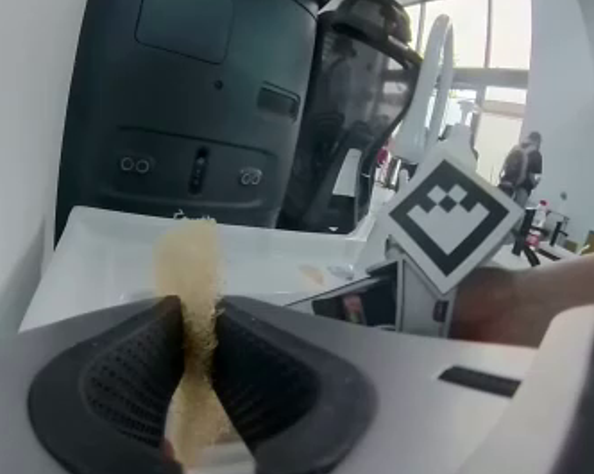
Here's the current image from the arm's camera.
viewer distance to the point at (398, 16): 67.4 cm.
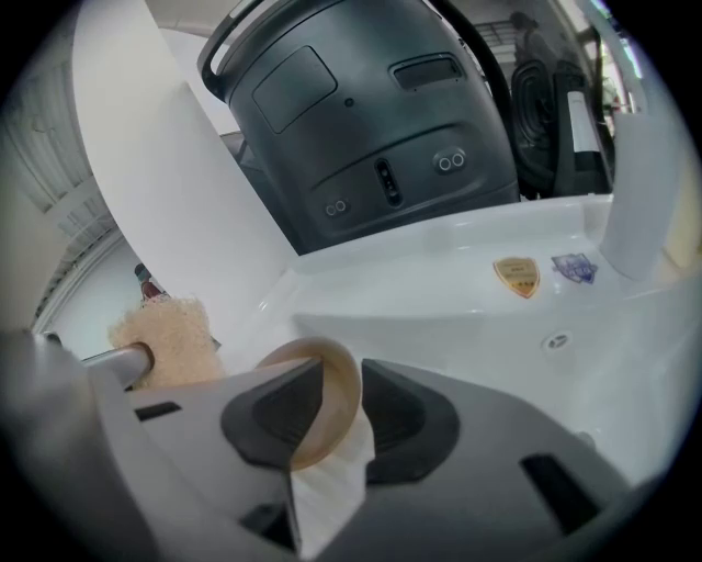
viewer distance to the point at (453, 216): 14.9 cm.
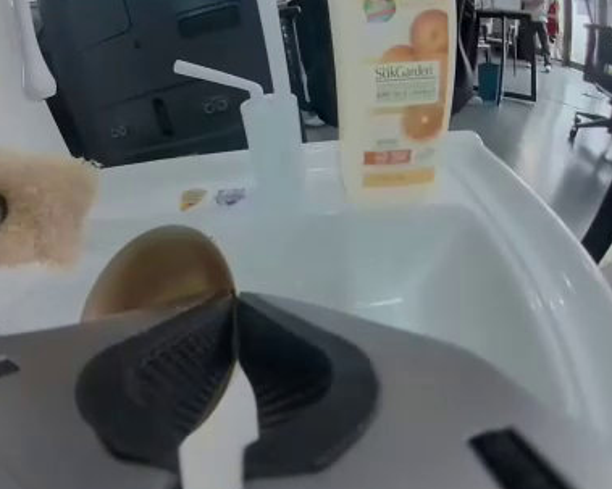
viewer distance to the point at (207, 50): 31.5 cm.
